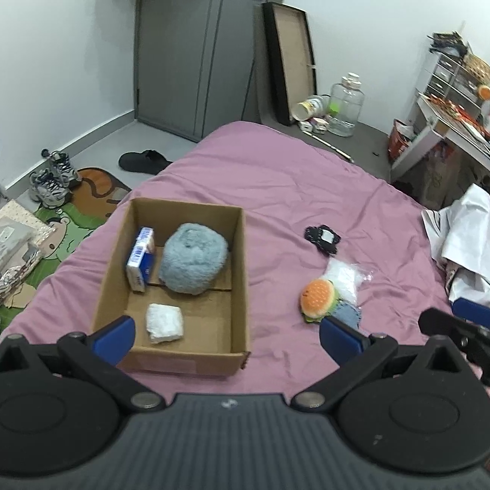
Operator: To put the blue-and-white tissue pack at <140, 262> dead centre, is aiming the camera a bit more to the right the correct fix? Return JSON.
Robot: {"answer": "no"}
Operator: If you kept only the pixel columns with index above width / 2, would the blue-and-white tissue pack at <140, 262> still be visible? Return JSON.
Robot: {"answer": "no"}
